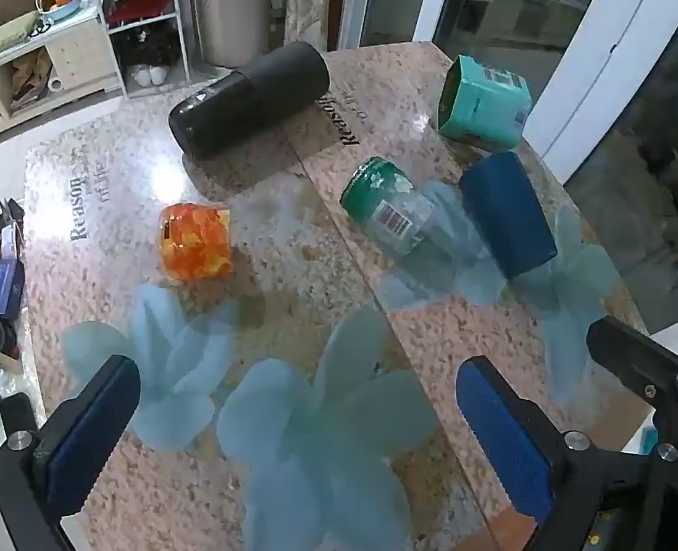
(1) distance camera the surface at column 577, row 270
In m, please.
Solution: 0.398 m
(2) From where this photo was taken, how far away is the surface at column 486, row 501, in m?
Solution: 0.282 m
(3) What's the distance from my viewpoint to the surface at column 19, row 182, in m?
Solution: 1.136 m
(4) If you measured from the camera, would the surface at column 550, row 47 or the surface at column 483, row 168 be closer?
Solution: the surface at column 483, row 168
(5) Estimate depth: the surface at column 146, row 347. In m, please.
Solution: 0.296 m
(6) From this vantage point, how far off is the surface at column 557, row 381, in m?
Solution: 0.337 m
